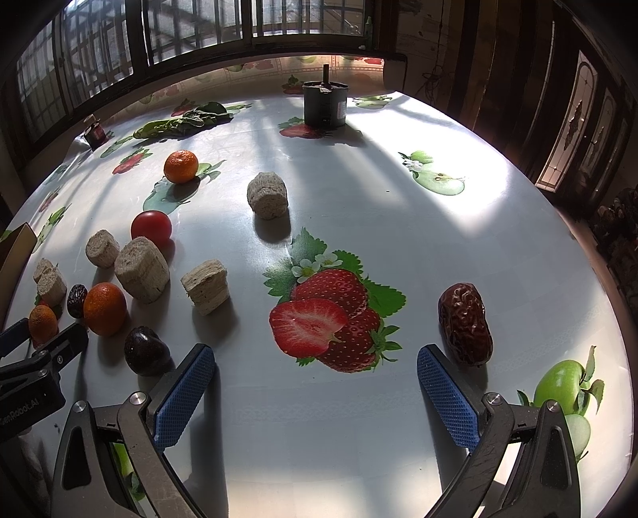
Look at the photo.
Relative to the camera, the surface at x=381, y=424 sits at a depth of 9 centimeters.
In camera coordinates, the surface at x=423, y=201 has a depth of 18 centimeters.
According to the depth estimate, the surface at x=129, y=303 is 13 centimeters from the camera.
